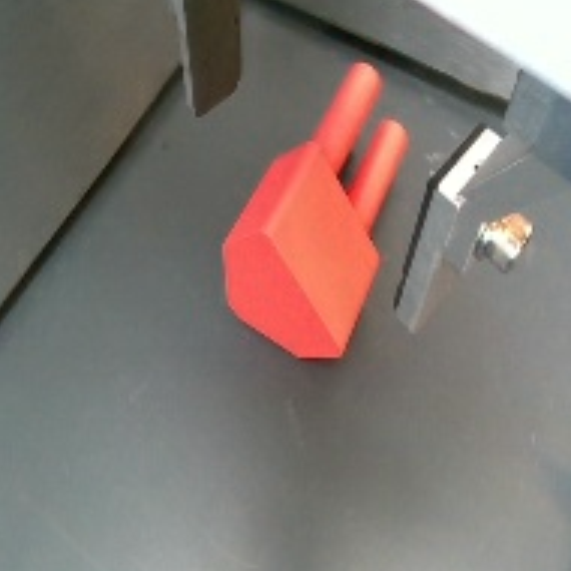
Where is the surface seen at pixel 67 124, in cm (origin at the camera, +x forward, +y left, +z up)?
(22.9, 10.8, 6.0)

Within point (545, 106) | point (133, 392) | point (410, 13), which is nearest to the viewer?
point (545, 106)

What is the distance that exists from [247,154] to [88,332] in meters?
0.108

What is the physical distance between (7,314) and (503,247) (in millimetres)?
211

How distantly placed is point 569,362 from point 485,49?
5.34 inches

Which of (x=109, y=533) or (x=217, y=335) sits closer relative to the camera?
(x=109, y=533)

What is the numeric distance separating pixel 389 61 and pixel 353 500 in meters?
0.197

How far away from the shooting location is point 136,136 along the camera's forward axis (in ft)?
0.857

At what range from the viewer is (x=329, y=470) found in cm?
19.2

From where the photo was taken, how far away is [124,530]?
0.181 meters

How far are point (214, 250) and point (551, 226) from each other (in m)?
0.171

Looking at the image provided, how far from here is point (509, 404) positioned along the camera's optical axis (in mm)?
204

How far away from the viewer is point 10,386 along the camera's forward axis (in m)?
0.203

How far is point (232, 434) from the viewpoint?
0.197 metres

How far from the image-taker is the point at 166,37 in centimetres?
26.7

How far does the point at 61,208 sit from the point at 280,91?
0.432 feet

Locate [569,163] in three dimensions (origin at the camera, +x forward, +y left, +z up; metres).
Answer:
(0.087, -0.052, 0.017)

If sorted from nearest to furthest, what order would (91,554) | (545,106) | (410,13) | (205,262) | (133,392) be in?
1. (545,106)
2. (91,554)
3. (133,392)
4. (205,262)
5. (410,13)

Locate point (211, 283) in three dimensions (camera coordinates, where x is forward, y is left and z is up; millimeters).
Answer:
(225, 35, 1)

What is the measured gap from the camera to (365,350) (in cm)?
21.3

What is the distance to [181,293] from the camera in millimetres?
223

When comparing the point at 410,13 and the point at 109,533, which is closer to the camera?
the point at 109,533

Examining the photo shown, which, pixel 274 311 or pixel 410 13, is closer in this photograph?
pixel 274 311
